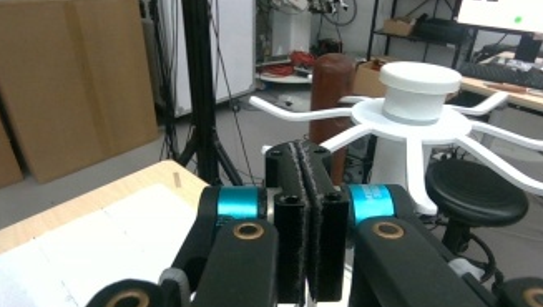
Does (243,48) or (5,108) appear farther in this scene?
(243,48)

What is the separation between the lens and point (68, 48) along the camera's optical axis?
1.745 m

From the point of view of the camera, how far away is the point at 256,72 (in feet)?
9.866

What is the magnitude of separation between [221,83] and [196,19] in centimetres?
120.5

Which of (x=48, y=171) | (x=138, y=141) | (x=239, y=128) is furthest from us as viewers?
(x=239, y=128)

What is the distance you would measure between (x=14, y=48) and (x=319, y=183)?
6.428 ft

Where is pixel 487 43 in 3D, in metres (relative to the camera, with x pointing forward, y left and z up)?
(2.702, -1.580, 0.804)

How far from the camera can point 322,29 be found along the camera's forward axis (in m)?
3.585

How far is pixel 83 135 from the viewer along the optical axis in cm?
194.6

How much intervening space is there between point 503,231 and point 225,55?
1899 millimetres

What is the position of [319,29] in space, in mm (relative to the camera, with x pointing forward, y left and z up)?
(3597, -472, 1230)

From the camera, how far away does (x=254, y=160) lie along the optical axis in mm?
2169

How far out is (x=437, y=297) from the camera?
0.053 metres

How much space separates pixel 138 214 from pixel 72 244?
0.417 ft

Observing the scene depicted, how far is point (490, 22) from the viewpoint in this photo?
5.004ft

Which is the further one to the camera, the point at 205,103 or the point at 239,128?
the point at 239,128

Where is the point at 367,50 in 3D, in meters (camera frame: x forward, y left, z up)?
(3.270, -0.858, 0.921)

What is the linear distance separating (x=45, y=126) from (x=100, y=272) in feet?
5.009

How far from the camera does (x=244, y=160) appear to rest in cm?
217.5

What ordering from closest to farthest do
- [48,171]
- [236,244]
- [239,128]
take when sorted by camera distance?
[236,244] → [48,171] → [239,128]

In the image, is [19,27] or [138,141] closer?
[19,27]

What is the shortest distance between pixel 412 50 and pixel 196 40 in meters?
2.268

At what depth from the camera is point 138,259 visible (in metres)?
0.603
